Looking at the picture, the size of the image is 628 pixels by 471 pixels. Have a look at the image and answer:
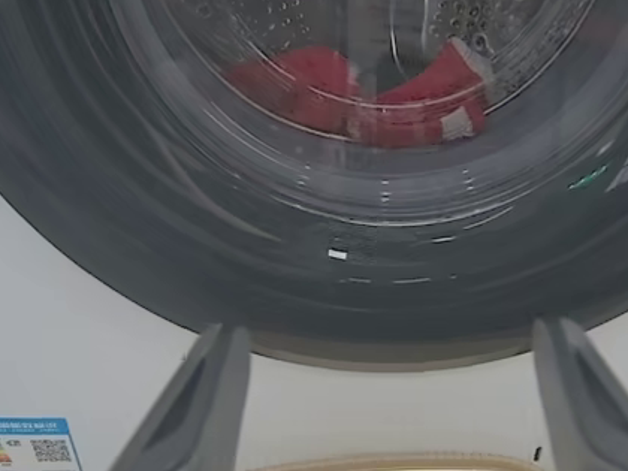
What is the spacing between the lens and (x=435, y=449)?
0.522m

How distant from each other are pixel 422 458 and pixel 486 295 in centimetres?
17.7

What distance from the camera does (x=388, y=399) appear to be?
48.9 cm

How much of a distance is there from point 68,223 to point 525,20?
282 millimetres

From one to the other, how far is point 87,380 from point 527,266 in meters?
0.287

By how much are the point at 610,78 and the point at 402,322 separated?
0.177 metres

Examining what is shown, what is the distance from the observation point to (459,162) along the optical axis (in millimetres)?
430

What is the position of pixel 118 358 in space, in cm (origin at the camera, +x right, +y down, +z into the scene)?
(-12.1, 7.7, 46.7)

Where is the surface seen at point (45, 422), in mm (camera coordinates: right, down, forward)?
(-181, 128, 507)

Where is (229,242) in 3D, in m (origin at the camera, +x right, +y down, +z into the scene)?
(-0.043, 0.004, 0.383)

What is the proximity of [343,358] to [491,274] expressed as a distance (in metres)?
0.096

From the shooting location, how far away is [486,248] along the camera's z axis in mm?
392

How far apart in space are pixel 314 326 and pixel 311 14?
0.181 meters

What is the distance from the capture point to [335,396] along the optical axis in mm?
485

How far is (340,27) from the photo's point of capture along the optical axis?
0.436m

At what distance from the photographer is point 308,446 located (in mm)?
517

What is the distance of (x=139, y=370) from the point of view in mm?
473

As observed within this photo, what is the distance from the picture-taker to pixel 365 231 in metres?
0.400
